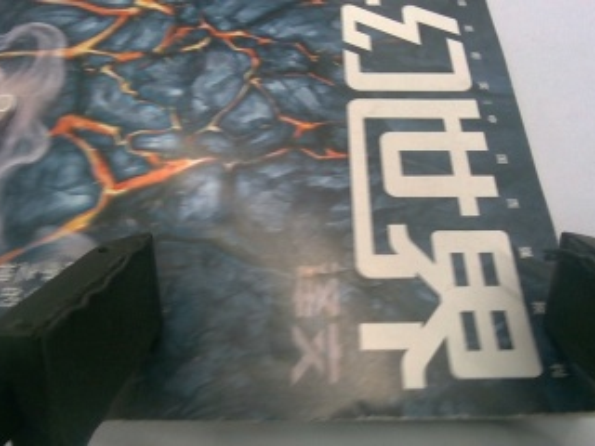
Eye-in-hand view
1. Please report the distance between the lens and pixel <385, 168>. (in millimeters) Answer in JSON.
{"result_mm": 114}
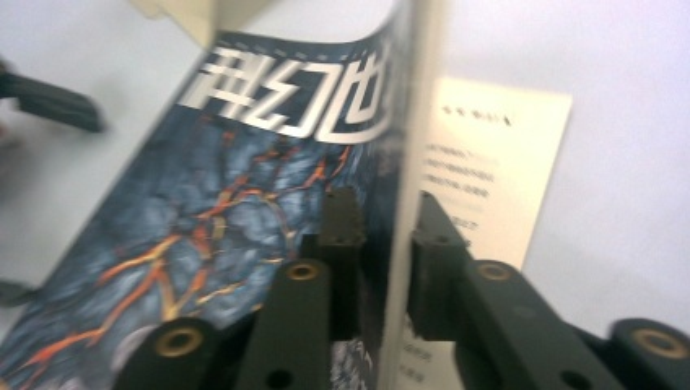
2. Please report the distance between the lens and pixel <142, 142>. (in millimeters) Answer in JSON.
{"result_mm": 194}
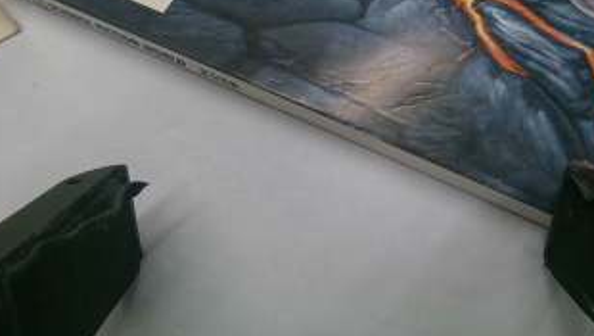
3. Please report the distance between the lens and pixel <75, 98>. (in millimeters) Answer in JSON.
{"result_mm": 117}
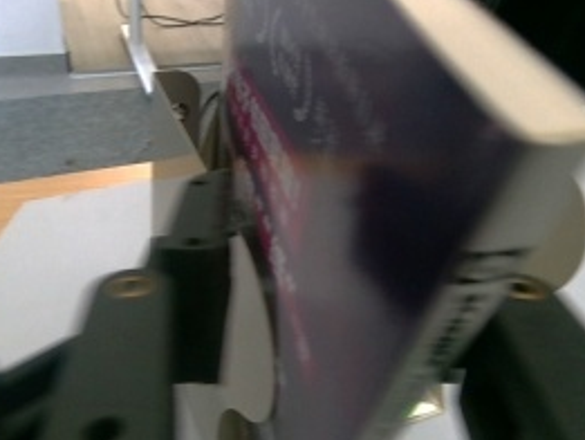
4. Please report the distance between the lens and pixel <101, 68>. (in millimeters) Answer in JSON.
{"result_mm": 1689}
